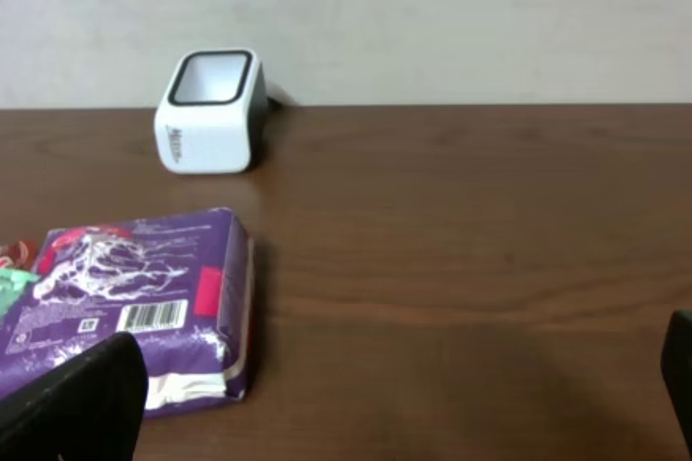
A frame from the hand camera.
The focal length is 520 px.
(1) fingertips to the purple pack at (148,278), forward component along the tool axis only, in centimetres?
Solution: 16.0 centimetres more.
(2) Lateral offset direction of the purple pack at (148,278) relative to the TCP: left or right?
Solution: Pretty sure it's left.
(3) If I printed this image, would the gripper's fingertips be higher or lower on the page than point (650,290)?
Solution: In the image, the gripper's fingertips appear lower than point (650,290).
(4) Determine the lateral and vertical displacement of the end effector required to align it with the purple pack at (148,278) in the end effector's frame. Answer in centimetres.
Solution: The gripper should go 13.4 centimetres left and 9.3 centimetres down.
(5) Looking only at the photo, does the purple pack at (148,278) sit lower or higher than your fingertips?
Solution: In the photo, the purple pack at (148,278) appears higher than the fingertips.
